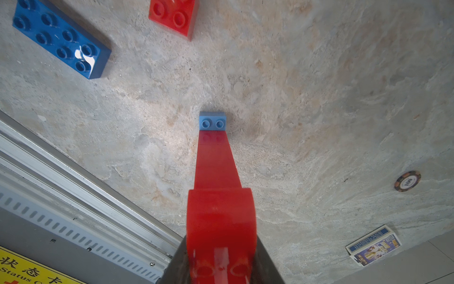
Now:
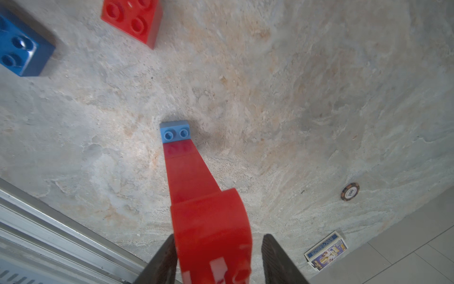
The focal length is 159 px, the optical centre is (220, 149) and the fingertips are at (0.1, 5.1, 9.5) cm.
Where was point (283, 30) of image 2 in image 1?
out of view
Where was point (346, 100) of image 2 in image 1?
[407, 72]
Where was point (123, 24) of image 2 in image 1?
[167, 20]
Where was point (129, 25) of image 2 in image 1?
[173, 20]
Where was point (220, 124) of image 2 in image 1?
[255, 110]
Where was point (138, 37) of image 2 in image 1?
[180, 30]
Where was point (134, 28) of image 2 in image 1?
[176, 22]
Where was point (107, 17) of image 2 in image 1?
[154, 16]
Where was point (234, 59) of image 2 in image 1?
[270, 40]
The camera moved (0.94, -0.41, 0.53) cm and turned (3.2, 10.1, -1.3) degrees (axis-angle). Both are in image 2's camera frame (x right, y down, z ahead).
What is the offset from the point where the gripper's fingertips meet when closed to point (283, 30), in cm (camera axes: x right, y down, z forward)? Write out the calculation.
In image 1: out of view, so can't triangulate
Depth ≈ 18.2 cm
Right of the camera ≈ 7.3 cm
Down from the camera ≈ -12.6 cm
From the fingertips = (right, down, depth) - fingertips = (7.3, -12.6, 18.2) - (0.1, 5.1, 9.5) = (7.2, -17.7, 8.7) cm
Between the fingers? no
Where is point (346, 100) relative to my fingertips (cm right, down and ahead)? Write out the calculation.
In image 1: (407, 72)
Lens distortion: small
Corrected for the turn = (407, 72) rotated by (-3.2, -10.1, 1.3) degrees = (349, 97)
Parallax in x = 349 - 346 = 3 px, too small to triangulate
Depth ≈ 23.8 cm
Right of the camera ≈ 18.9 cm
Down from the camera ≈ -6.8 cm
From the fingertips = (right, down, depth) - fingertips = (18.9, -6.8, 23.8) - (0.1, 5.1, 9.5) = (18.8, -11.9, 14.3) cm
Between the fingers? no
